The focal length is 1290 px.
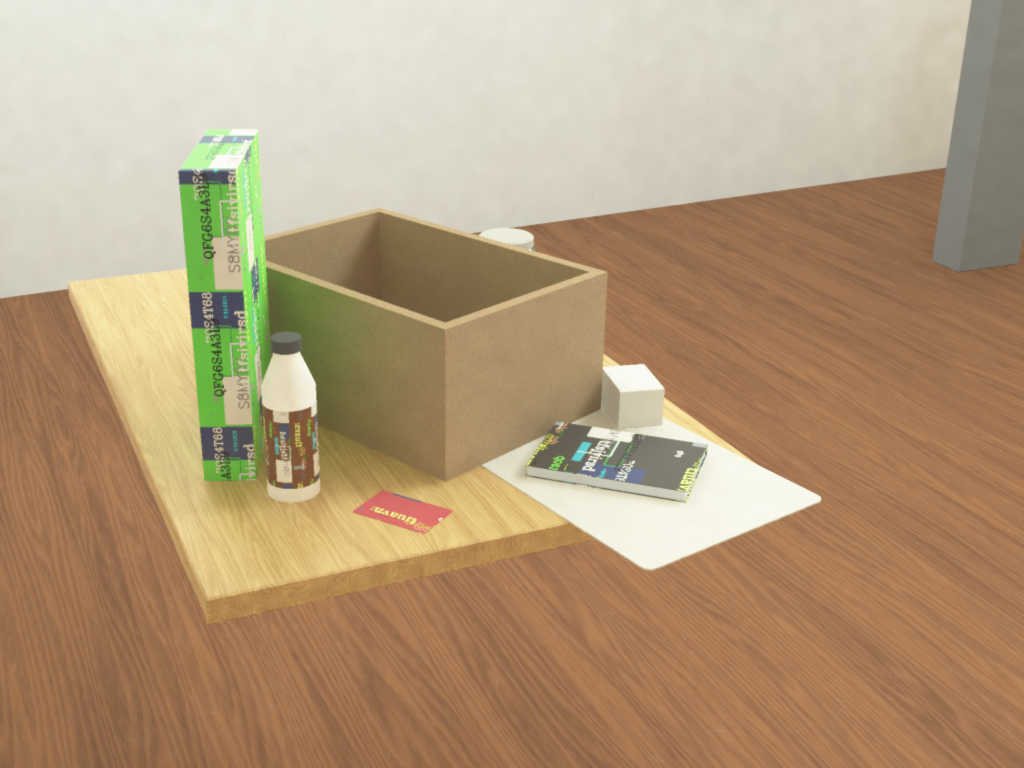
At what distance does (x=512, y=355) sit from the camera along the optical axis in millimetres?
1373

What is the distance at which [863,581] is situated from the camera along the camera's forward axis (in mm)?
2573

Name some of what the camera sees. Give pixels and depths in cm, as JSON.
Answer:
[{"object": "box", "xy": [632, 396], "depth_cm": 146.3}, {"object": "book", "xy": [618, 461], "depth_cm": 137.0}]

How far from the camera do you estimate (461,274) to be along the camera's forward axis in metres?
1.602

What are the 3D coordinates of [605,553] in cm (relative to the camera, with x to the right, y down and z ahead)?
(19.2, 34.9, 265.6)

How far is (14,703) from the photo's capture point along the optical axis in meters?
2.168

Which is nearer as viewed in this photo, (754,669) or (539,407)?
(539,407)

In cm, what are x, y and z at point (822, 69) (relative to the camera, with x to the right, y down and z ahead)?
(127.6, -129.2, 530.5)

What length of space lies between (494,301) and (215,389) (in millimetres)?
404

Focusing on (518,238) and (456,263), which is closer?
(456,263)

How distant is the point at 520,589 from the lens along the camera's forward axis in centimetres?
252.3

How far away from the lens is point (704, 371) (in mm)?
3571

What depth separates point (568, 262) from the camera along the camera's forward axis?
1490 mm

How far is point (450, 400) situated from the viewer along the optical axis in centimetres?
131.7

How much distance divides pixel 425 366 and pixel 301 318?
0.197 m

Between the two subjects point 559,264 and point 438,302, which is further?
point 438,302

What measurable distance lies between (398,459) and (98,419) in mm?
2033

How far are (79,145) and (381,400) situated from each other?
2.950 meters
